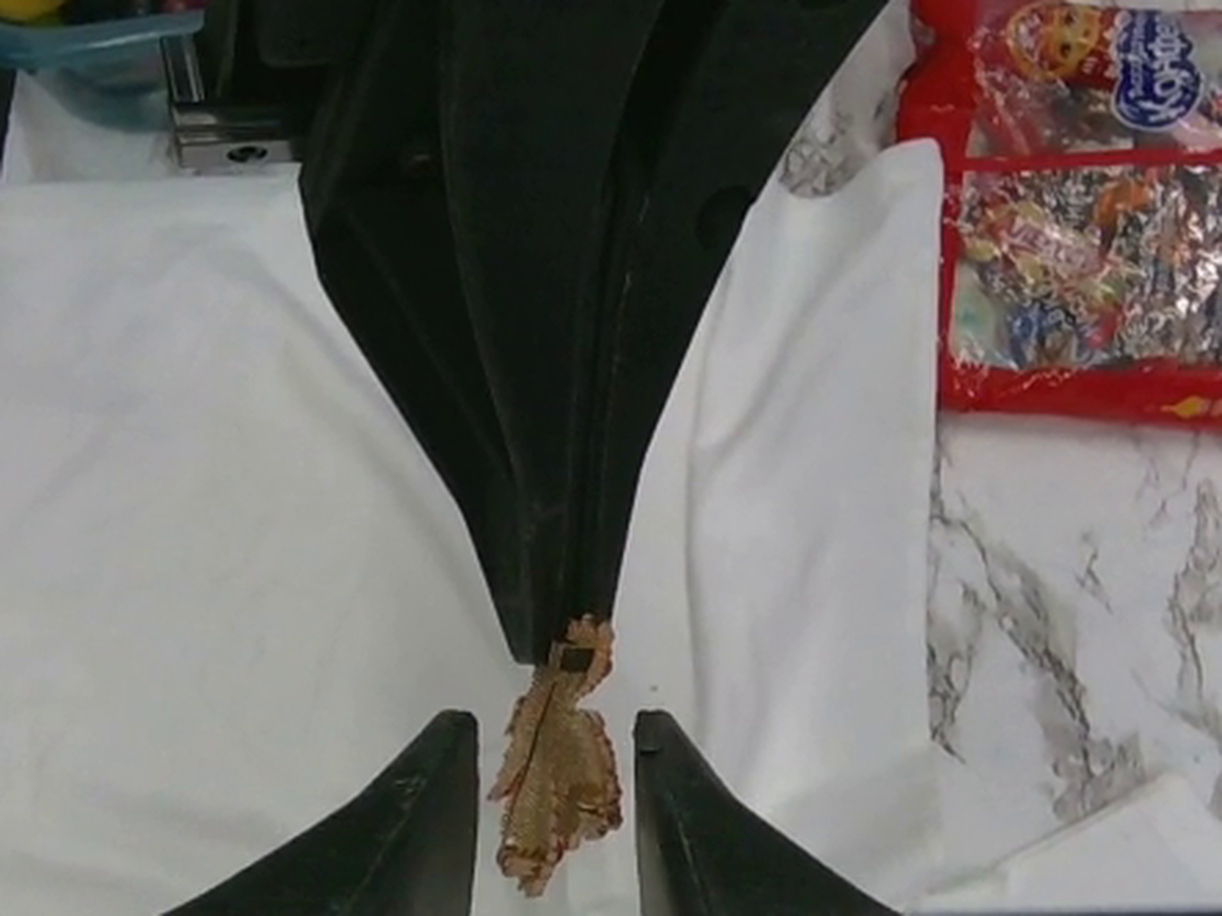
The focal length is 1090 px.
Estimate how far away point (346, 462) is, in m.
0.46
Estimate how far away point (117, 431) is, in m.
0.47
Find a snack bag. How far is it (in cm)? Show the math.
Position in the image: (1187, 230)
Endpoints: (1156, 420), (1199, 11)
Apparent size = √((1199 − 1156)² + (420 − 11)²) = 411 px
Physical size ≈ 17.5 cm
Depth = focal length × physical size ÷ apparent size = 1090 × 17.5 ÷ 411 = 46.4 cm
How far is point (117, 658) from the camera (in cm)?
43.9
